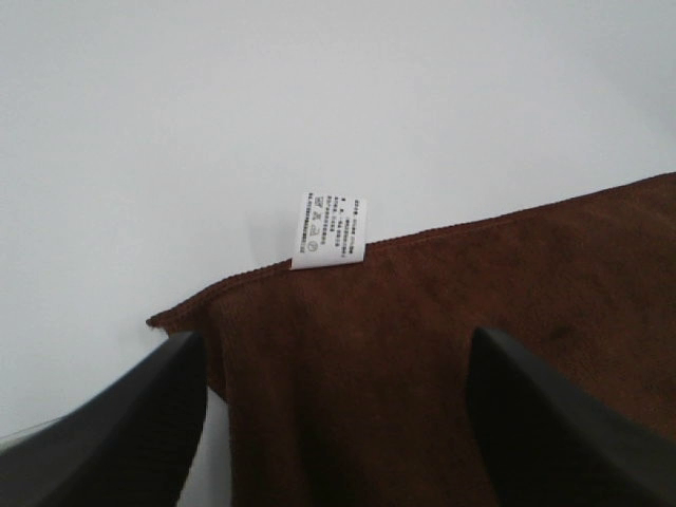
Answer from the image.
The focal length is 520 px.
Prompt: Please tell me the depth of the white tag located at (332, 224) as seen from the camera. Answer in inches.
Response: 7.8 inches

